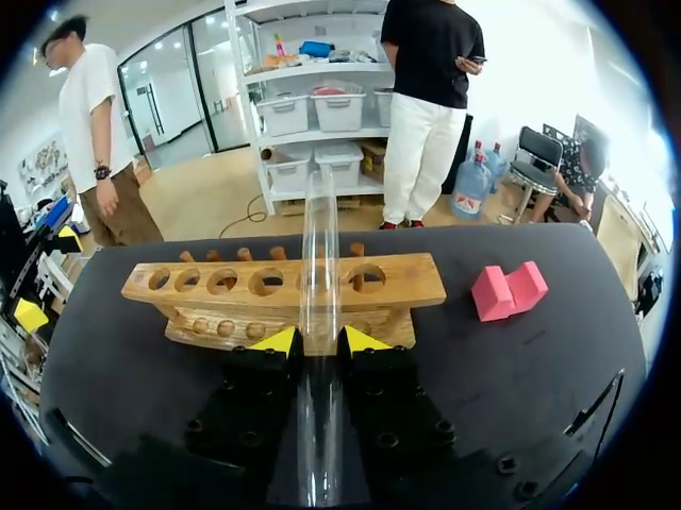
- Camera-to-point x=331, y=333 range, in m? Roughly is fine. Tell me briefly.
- Point x=331, y=333 lies at roughly 0.1 m from the camera.
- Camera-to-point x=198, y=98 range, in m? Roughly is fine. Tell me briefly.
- Point x=198, y=98 lies at roughly 2.3 m from the camera.
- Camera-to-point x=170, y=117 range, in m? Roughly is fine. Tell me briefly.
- Point x=170, y=117 lies at roughly 3.1 m from the camera.
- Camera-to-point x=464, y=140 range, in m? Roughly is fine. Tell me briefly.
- Point x=464, y=140 lies at roughly 1.3 m from the camera.
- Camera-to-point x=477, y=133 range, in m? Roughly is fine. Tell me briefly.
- Point x=477, y=133 lies at roughly 1.5 m from the camera.
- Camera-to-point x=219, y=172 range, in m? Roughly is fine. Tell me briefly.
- Point x=219, y=172 lies at roughly 2.3 m from the camera.
